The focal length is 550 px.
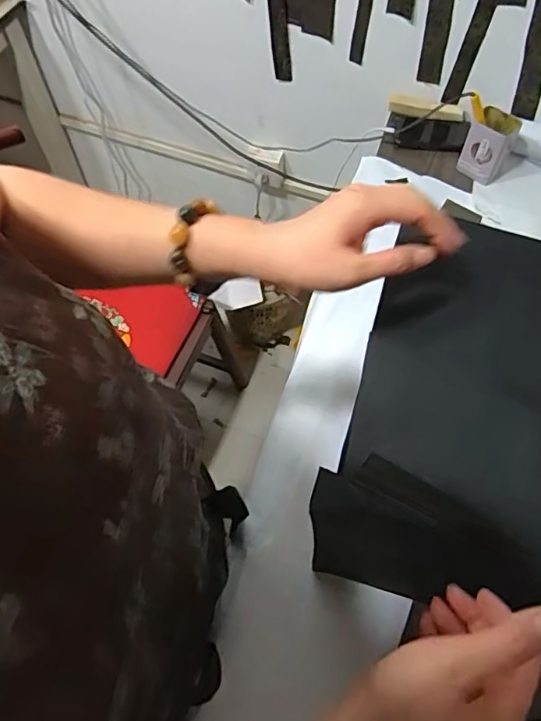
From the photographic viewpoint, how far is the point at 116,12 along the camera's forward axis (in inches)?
45.43

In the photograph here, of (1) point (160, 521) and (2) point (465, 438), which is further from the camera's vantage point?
(2) point (465, 438)

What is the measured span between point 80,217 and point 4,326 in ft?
0.647

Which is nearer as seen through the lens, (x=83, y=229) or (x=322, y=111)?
(x=83, y=229)

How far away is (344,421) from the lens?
765 mm

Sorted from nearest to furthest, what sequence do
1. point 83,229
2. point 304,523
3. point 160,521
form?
point 160,521
point 83,229
point 304,523

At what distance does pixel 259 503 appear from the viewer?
0.708 meters

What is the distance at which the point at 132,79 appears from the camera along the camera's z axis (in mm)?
1333

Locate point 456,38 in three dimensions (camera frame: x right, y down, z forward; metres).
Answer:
(0.334, -0.577, 0.907)

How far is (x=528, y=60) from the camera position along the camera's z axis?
0.887 metres

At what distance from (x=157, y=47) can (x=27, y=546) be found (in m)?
1.235

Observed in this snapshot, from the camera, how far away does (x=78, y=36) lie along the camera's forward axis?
4.168 ft

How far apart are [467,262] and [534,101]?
68.8 cm

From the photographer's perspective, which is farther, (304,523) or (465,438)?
(304,523)

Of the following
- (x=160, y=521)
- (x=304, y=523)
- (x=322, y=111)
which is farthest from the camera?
(x=322, y=111)

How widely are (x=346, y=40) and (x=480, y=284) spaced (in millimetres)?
760

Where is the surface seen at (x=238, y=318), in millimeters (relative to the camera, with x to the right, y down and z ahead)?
(-78, -129, 1591)

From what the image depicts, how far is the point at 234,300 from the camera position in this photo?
135.6cm

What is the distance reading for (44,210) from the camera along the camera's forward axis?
0.406m

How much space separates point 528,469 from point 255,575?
1.205 feet

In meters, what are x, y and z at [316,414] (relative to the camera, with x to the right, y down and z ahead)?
(0.069, 0.071, 0.776)

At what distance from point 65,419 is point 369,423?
0.806ft

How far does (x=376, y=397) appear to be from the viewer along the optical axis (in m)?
0.434
